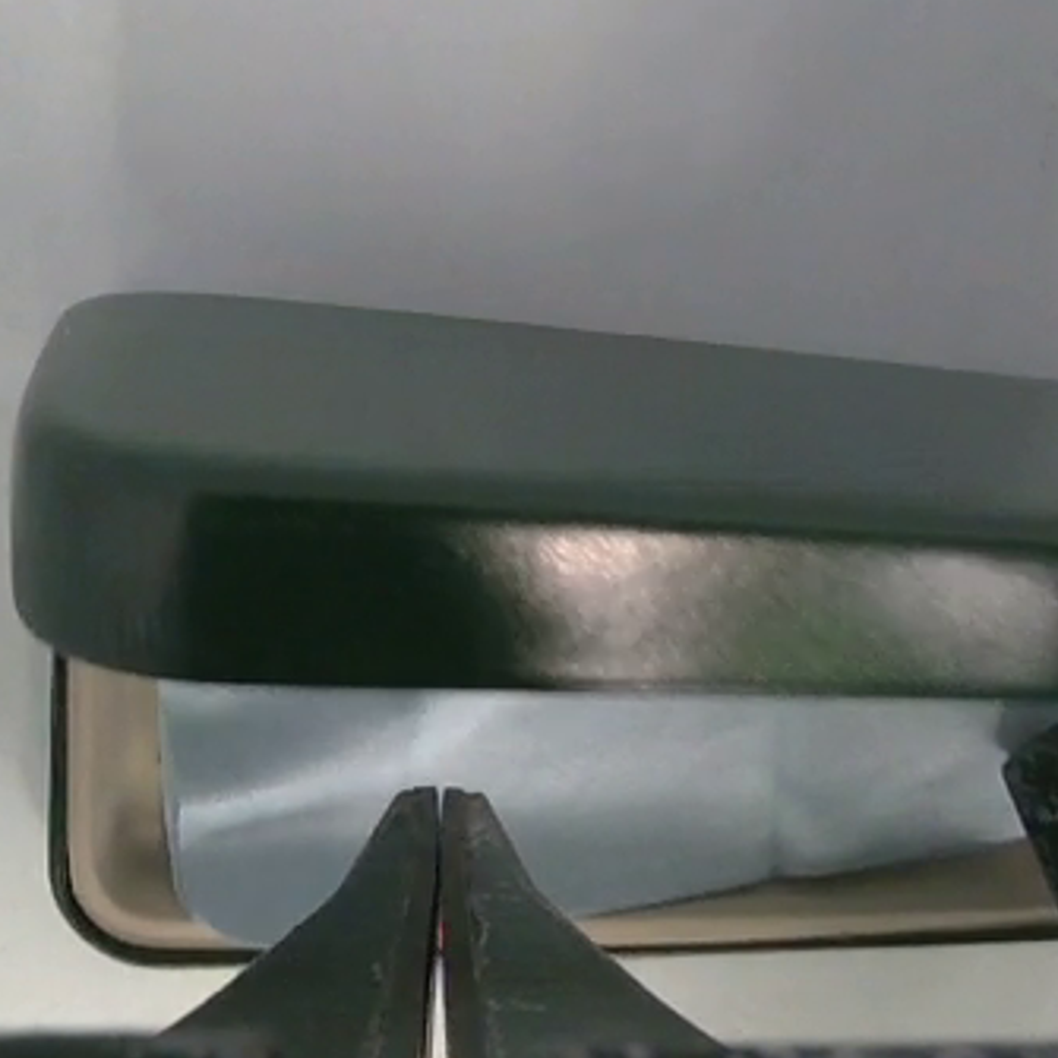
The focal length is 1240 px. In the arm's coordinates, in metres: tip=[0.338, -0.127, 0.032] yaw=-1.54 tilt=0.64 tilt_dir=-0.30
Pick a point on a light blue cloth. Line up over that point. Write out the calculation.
Light blue cloth: at (633, 797)
Spot straight below the gripper: (401, 736)
Gap right in the image ≈ 0.034 m
Gap up in the image ≈ -0.012 m
Image right, in the arm's axes = (cos(yaw), sin(yaw)) = (cos(-1.54), sin(-1.54)) = (0.031, -1.000)
Image up, in the arm's axes = (-sin(yaw), cos(yaw)) = (1.000, 0.031)
Move = gap right × image right + gap up × image up = 0.034 × (0.031, -1.000) + (-0.012) × (1.000, 0.031) = (-0.011, -0.034) m
New position = tip + move = (0.338, -0.127) + (-0.011, -0.034) = (0.327, -0.161) m
Distance to move = √((-0.011)² + (-0.034)²) = 0.036 m
Lined up before moving (within 0.02 m)? 0.036 ≥ 0.02, so no
